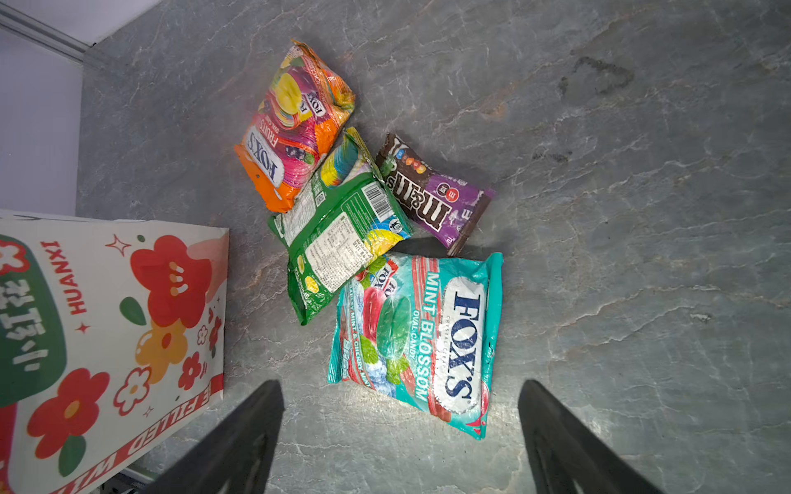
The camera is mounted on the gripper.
L/R offset to the green packet at pixel <342, 239> from the tips?
(A) right 5 cm (B) left 5 cm

B

L/R offset to the purple packet at pixel <431, 192> from the tips?
(A) right 3 cm (B) left 3 cm

A

Tell me the along-axis distance from the gripper's tips to the purple packet at pixel <431, 192>.
(A) 17 cm (B) 5 cm (C) 9 cm (D) 31 cm

A

How far does the hand need to go straight ahead to be even with the green packet at pixel <342, 239>?
(A) 9 cm (B) 16 cm (C) 30 cm

B

